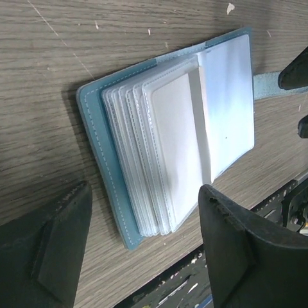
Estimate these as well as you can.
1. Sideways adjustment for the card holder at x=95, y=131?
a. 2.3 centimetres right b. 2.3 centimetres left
b
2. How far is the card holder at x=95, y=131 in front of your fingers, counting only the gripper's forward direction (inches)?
0.6 inches.
